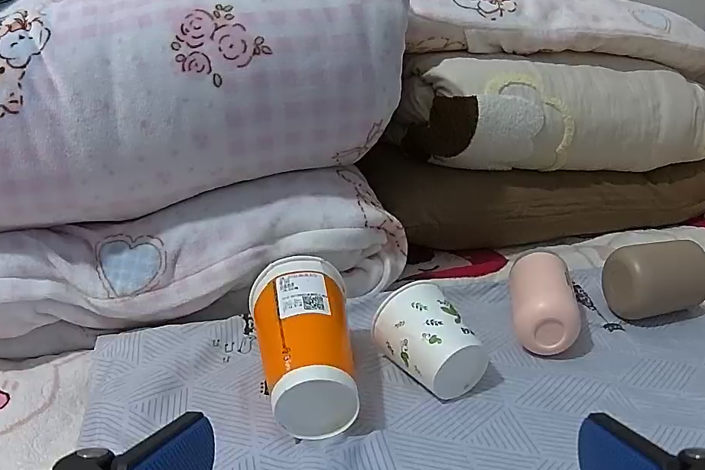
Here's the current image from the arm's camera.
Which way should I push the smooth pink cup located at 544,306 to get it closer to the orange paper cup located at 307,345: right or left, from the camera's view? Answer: Left
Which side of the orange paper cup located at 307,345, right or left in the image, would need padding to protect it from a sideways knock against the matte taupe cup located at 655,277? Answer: Right
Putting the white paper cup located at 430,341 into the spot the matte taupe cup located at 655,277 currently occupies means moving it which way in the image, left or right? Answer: Right
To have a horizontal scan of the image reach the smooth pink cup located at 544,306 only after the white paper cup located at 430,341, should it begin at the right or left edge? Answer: Left
